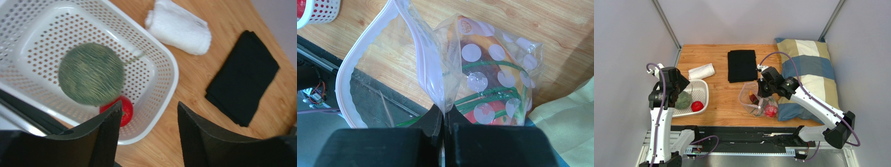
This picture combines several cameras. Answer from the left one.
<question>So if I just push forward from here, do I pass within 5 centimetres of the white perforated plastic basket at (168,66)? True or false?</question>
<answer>False</answer>
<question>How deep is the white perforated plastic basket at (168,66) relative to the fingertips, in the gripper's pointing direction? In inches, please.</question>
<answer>7.4 inches forward.</answer>
